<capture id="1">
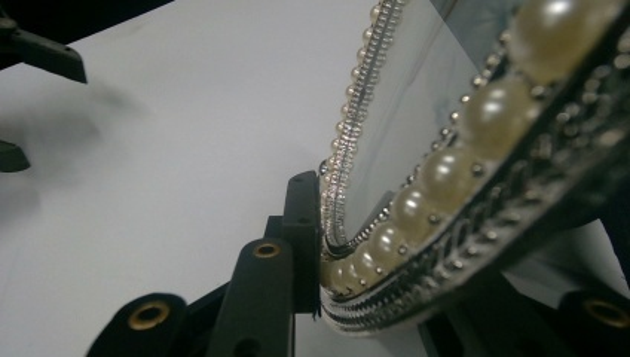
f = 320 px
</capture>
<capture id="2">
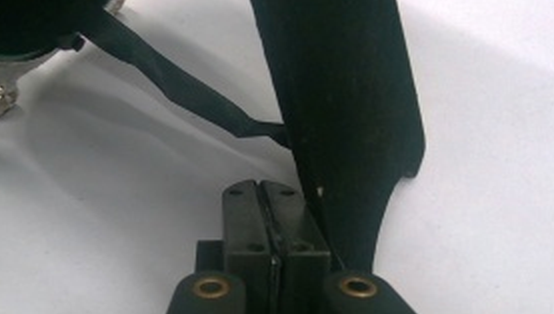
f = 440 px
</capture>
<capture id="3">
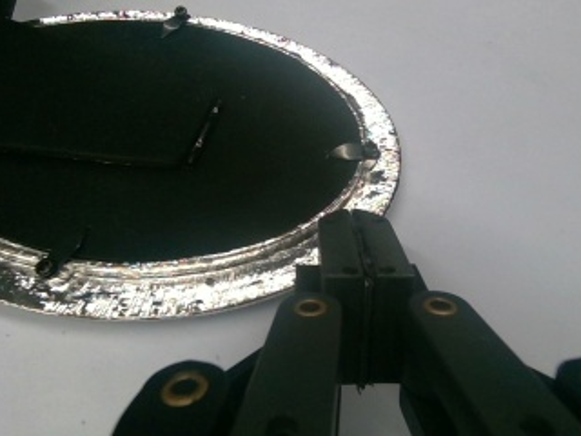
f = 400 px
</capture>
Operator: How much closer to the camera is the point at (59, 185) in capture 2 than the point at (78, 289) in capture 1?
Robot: 0.030 metres.
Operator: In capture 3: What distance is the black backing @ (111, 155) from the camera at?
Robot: Approx. 0.113 metres.
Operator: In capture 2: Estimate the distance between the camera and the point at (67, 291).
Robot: Approx. 0.102 metres.
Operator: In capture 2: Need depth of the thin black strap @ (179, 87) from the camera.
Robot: Approx. 0.141 metres.
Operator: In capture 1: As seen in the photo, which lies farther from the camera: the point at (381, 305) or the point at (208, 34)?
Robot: The point at (208, 34).
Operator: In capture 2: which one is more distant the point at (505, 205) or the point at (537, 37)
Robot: The point at (537, 37).
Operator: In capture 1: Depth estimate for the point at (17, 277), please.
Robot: Approx. 0.160 metres.
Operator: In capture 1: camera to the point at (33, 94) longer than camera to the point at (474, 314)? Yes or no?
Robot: Yes.
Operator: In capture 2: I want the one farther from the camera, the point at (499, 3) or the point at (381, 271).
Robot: The point at (499, 3).
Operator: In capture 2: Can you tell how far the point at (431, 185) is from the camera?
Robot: Approx. 0.141 metres.
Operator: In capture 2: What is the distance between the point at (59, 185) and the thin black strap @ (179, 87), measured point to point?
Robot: Approx. 0.049 metres.
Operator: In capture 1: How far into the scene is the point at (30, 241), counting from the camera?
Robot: Approx. 0.174 metres.
